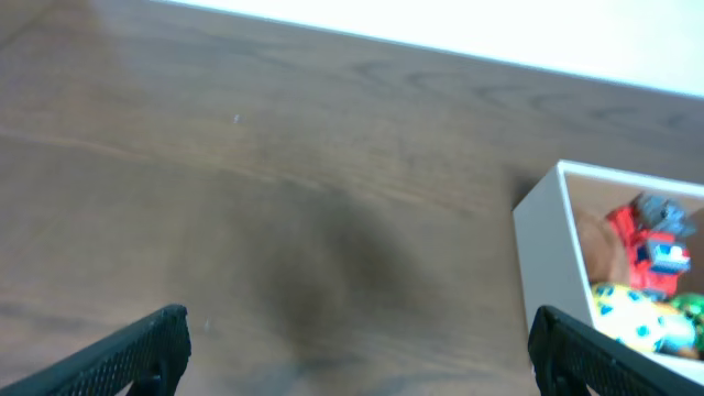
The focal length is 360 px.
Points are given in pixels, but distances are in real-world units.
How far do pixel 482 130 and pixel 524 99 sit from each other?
12.0 centimetres

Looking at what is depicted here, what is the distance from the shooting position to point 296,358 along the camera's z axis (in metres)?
0.33

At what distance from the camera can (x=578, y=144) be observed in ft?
1.76

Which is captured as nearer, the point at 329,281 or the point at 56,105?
the point at 329,281

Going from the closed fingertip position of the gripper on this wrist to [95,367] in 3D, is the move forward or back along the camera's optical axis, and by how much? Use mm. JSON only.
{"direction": "back", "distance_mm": 28}

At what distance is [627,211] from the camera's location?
0.40 metres

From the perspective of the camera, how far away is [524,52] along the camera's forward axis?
2.043 feet

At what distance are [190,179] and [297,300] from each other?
19.9 cm

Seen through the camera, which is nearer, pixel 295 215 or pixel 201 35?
pixel 295 215

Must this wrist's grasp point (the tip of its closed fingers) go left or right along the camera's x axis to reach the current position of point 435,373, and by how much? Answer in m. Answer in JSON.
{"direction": "right", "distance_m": 0.077}

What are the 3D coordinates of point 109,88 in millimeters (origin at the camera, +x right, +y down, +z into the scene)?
(-344, -155, 496)

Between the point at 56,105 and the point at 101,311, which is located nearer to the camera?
the point at 101,311

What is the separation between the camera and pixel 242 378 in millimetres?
316

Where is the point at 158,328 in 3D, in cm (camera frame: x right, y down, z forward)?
(-4.7, 3.1, 8.6)

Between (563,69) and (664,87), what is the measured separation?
0.19 meters

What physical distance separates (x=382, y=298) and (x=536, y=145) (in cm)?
33.8

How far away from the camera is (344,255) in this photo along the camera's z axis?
394 mm

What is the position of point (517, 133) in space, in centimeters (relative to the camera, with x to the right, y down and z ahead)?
(24.5, -9.8, 53.6)

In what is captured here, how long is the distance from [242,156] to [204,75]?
0.17 m

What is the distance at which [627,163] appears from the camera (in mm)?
528

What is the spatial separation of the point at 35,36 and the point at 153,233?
0.42 meters

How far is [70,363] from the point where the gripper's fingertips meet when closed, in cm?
6.0

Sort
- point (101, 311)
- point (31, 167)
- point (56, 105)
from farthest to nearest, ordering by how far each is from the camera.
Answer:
point (56, 105) > point (31, 167) > point (101, 311)

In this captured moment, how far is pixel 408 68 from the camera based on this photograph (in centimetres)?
59.5

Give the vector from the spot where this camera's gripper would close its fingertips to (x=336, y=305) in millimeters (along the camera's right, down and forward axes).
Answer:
(-18, 74, 267)

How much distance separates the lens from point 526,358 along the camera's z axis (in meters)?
0.35

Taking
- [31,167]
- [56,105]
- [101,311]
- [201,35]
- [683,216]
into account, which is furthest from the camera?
[201,35]
